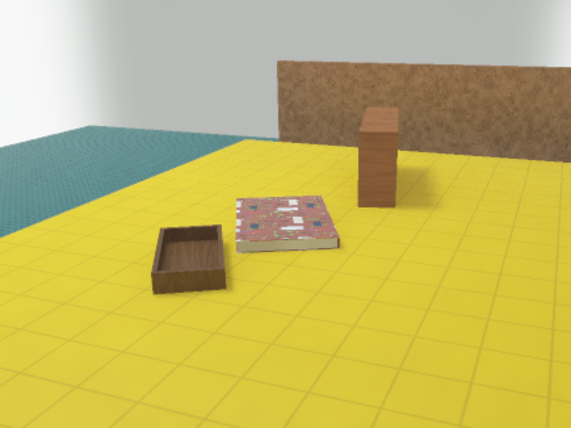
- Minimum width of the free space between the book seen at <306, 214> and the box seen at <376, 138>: 5.4 cm
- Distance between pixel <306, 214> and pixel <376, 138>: 15.9 cm
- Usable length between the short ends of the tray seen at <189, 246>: 13.9 cm
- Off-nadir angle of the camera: 72 degrees
